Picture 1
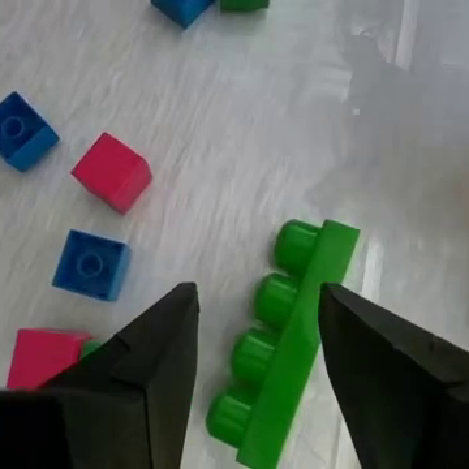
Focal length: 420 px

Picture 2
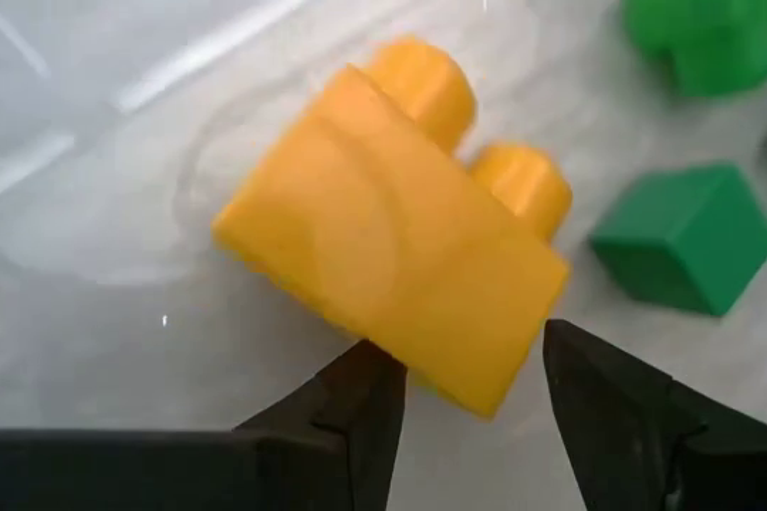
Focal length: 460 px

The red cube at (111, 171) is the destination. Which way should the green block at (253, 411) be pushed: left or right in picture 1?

left

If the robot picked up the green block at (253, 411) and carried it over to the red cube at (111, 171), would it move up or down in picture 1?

up

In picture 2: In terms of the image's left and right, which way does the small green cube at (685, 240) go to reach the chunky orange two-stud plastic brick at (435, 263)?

left

